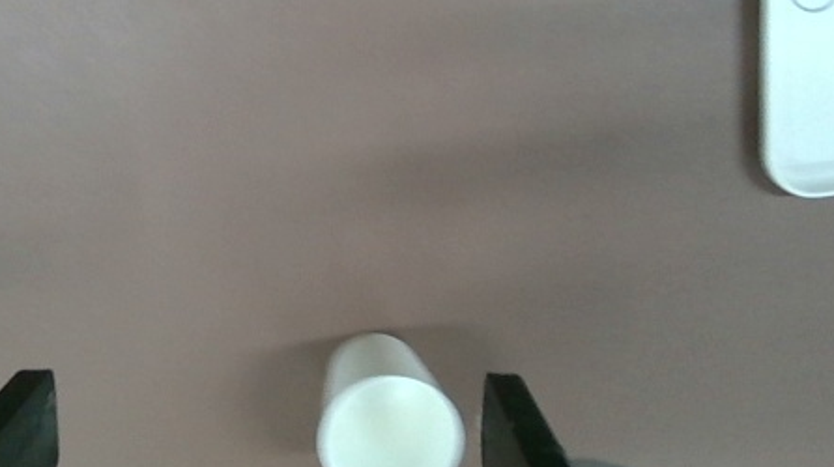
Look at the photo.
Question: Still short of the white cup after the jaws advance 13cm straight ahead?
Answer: yes

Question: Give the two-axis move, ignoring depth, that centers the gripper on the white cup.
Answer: 5.1cm right and 11.9cm down.

